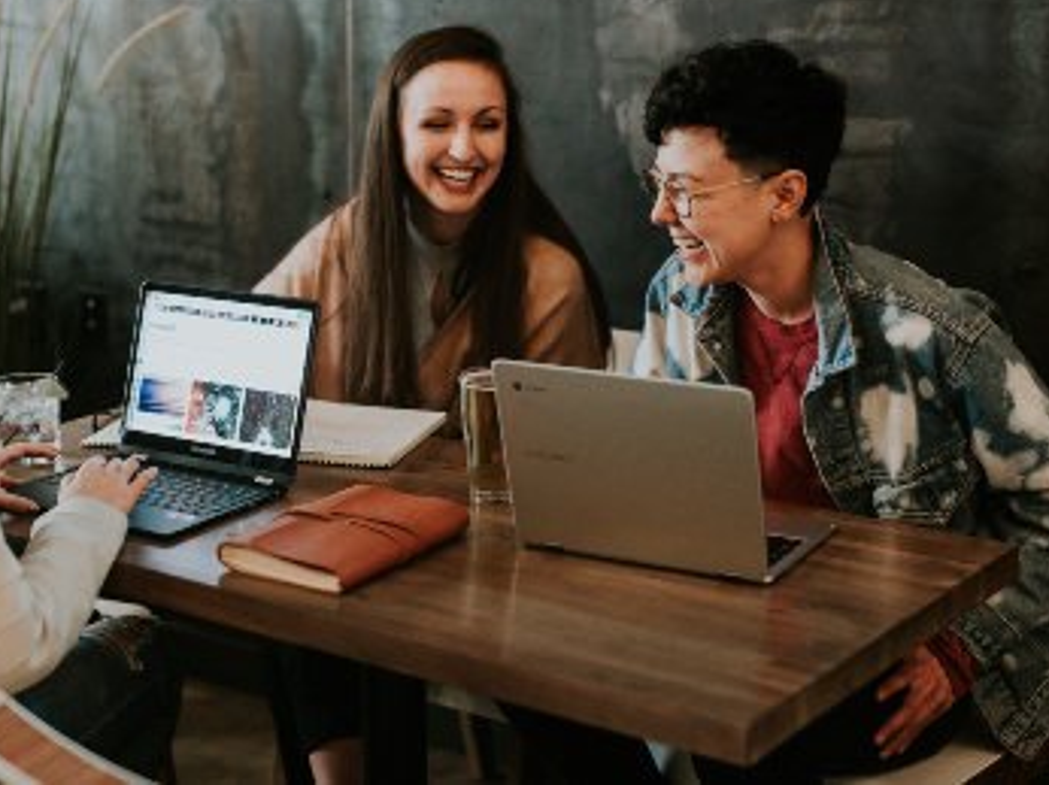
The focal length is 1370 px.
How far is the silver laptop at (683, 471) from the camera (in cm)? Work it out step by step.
Endpoints: (508, 490), (833, 529)
Physical size ≈ 33.3 cm
Size in pixels = √((833 − 508)² + (529 − 490)²) = 327 px
Depth = focal length × physical size ÷ size in pixels = 1370 × 33.3 ÷ 327 = 139.5 cm
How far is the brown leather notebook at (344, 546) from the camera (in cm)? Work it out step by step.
Endpoints: (218, 557), (468, 515)
Physical size ≈ 26.7 cm
Size in pixels = √((468 − 218)² + (557 − 515)²) = 254 px
Depth = focal length × physical size ÷ size in pixels = 1370 × 26.7 ÷ 254 = 144.0 cm
